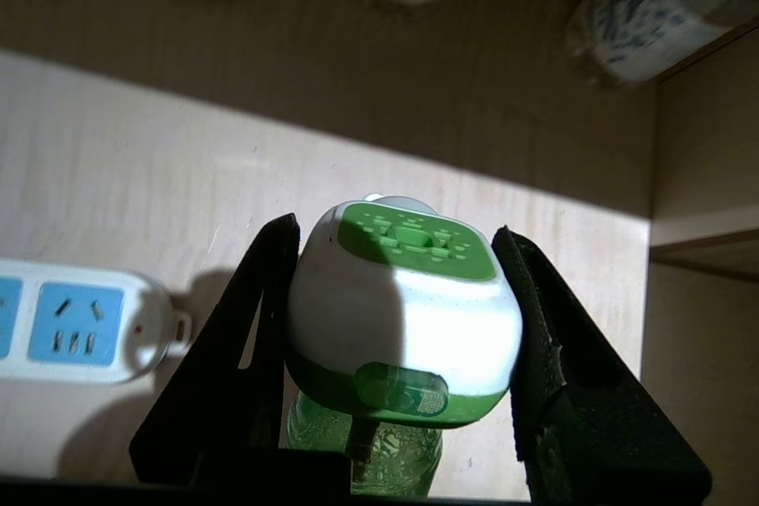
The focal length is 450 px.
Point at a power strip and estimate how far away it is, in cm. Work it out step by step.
Position in the image: (8, 318)
Opposite edges: (41, 380), (49, 264)
Size in pixels = sqrt((49 - 41)**2 + (380 - 264)**2) = 116 px
Physical size ~ 5.0 cm
Distance = focal length * physical size / size in pixels = 450 * 5.0 / 116 = 19.4 cm
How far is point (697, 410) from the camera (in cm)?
30.7
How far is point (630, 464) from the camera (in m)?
0.063
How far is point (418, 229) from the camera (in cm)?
10.2
